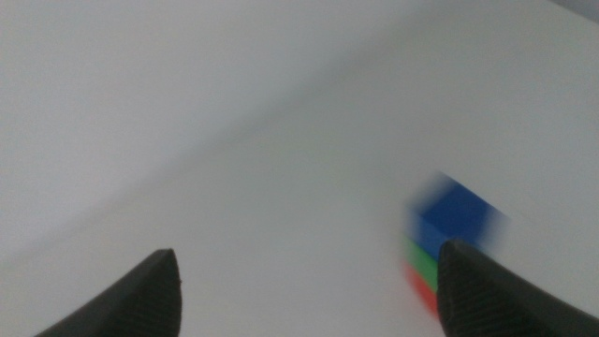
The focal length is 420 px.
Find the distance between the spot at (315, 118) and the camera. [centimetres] 69.3 centimeters
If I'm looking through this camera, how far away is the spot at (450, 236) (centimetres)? 34.0 centimeters
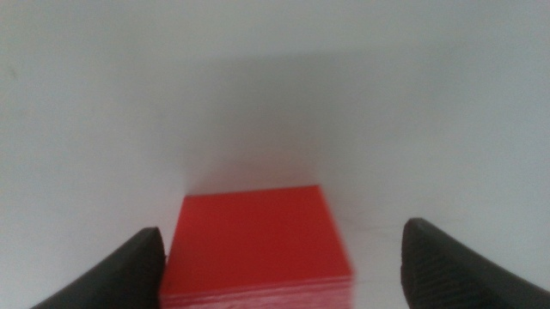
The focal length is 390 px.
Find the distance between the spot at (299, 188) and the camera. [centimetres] 14.3 centimeters
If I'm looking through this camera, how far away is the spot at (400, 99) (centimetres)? 13.6 centimeters
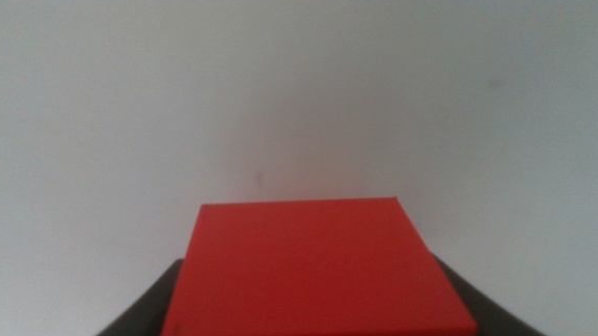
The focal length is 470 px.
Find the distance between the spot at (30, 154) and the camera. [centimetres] 13.9 centimeters
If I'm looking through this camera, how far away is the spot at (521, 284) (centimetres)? 16.1 centimeters
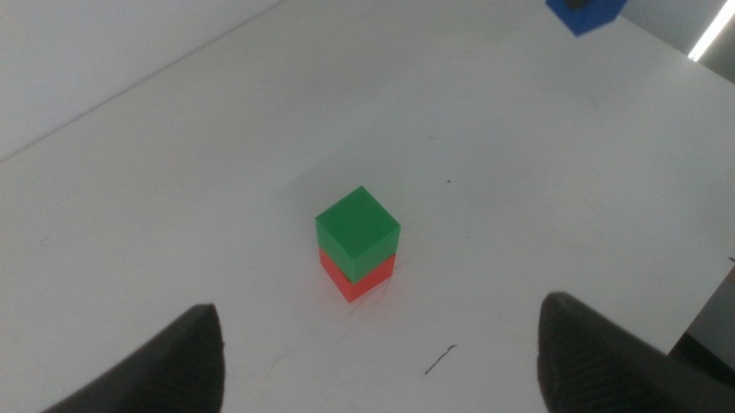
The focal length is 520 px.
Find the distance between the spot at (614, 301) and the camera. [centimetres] 49.3 centimeters
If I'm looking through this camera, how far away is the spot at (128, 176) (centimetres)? 57.8 centimeters
